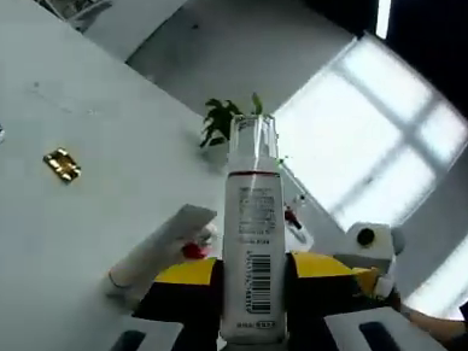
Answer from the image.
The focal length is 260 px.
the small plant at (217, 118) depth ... 45 in.
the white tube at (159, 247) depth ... 9 in.
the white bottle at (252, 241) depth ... 4 in.
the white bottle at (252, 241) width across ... 1 in.
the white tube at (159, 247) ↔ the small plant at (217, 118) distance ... 37 in.
